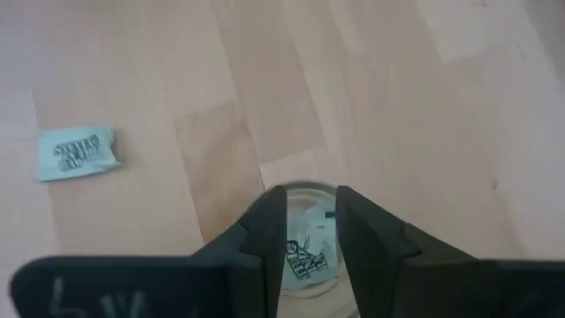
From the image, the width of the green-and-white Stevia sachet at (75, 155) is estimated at 3.4 cm.
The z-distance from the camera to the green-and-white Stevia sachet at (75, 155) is 19.2 cm.
